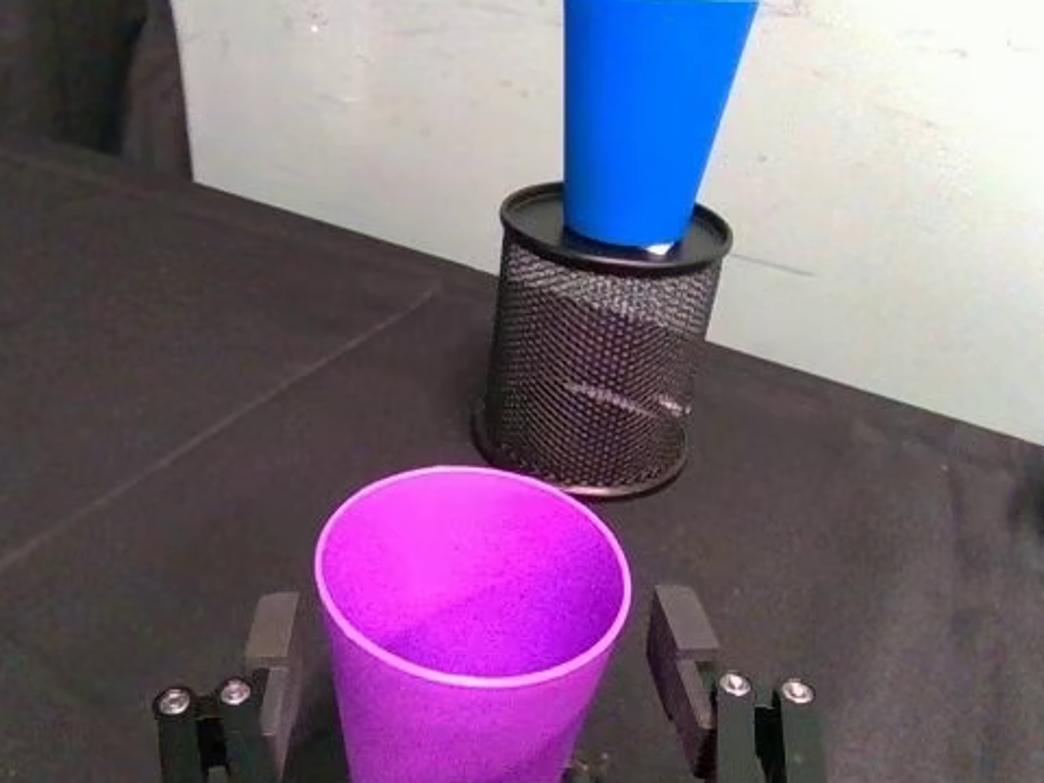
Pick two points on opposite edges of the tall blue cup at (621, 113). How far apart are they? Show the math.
Physical size ≈ 5.0 cm
Opposite edges: (566, 113), (723, 113)
Size in the image = 723 - 566 = 157 px
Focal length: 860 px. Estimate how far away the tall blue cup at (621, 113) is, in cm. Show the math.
Depth = focal length × physical size / size in the image = 860 × 5.0 / 157 = 27.4 cm
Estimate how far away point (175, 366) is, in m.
0.40
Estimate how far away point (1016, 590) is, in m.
0.29
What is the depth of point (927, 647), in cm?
26.9
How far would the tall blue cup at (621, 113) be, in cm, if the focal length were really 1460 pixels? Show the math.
Depth = focal length × physical size / size in the image = 1460 × 5.0 / 157 = 46.5 cm
